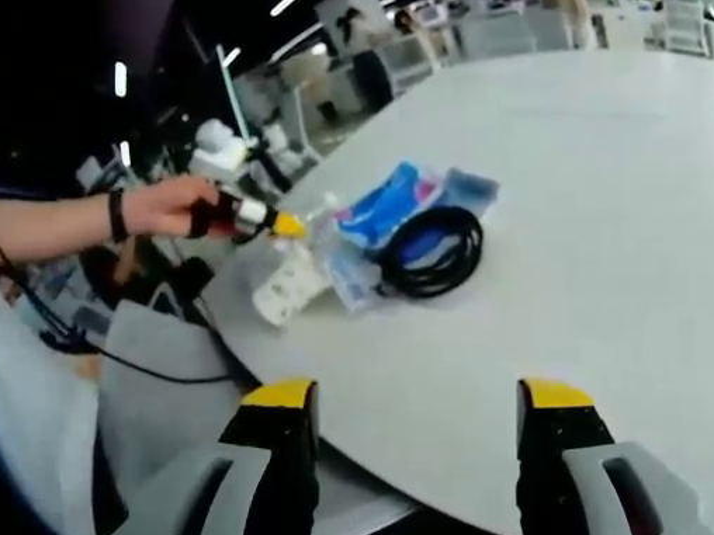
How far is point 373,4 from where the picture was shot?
2.643 metres

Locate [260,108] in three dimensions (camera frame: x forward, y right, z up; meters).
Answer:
(3.931, -1.556, 2.348)

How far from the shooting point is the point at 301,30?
129.43 inches

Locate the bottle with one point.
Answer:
(321,232)

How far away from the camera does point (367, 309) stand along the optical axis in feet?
0.989

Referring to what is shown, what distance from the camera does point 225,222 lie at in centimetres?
37.0

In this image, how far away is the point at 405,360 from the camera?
0.788 feet

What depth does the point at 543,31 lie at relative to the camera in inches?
26.66

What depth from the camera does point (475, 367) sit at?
20.3 centimetres

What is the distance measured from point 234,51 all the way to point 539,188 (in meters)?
5.141

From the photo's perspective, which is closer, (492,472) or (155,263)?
(492,472)

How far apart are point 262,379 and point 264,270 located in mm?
203

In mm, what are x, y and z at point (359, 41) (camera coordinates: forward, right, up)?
(2873, -97, 2716)

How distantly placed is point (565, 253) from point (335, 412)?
0.248 m

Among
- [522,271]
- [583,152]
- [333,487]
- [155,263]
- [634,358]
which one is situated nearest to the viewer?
[634,358]

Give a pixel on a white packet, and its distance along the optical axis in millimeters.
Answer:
[281,294], 316 millimeters

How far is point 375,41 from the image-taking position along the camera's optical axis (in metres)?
2.754

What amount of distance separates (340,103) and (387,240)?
4.189 metres

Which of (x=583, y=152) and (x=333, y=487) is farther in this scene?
(x=583, y=152)
